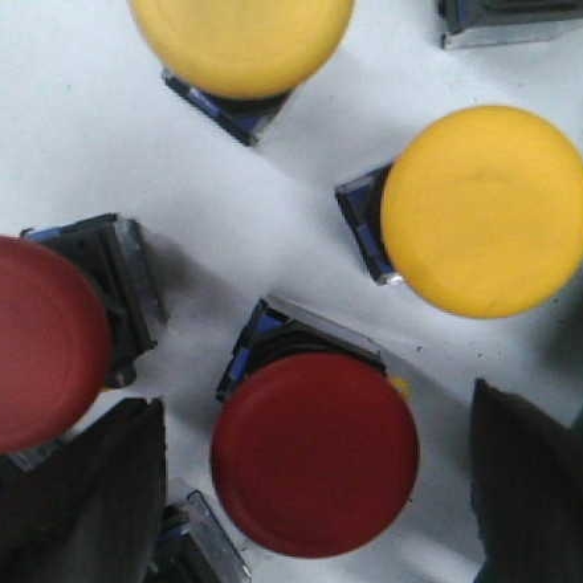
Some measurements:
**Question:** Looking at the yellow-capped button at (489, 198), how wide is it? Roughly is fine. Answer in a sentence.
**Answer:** Width-wise, the yellow-capped button at (489, 198) comes in at 38mm.

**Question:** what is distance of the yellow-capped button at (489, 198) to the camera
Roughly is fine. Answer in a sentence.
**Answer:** Along the camera's viewing axis, the yellow-capped button at (489, 198) is 115mm out.

